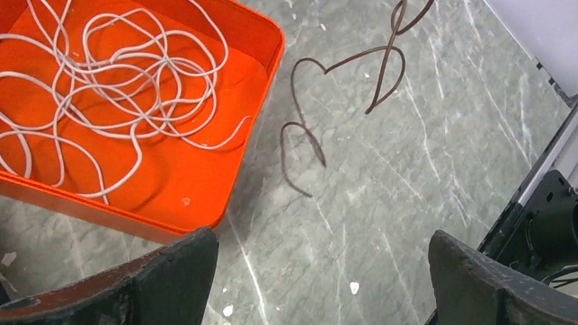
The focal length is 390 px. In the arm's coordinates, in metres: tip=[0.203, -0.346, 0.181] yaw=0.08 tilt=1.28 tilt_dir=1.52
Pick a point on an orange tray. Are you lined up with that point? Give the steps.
Orange tray: at (172, 199)
Spot straight below the gripper: (236, 286)
Gap right in the picture: about -0.055 m
Gap up in the picture: about 0.060 m
Picture right, in the arm's axes = (cos(yaw), sin(yaw)) = (cos(0.08), sin(0.08)) = (0.997, 0.080)
Picture up, in the arm's axes = (-sin(yaw), cos(yaw)) = (-0.080, 0.997)
Move = gap right * picture right + gap up * picture up = -0.055 * (0.997, 0.080) + 0.060 * (-0.080, 0.997) = (-0.060, 0.055) m
Goal = tip + move = (0.203, -0.346) + (-0.060, 0.055) = (0.143, -0.291) m
Distance to move = sqrt((-0.060)^2 + 0.055^2) = 0.081 m
Lined up (within 0.02 m)? 0.081 >= 0.02, so no
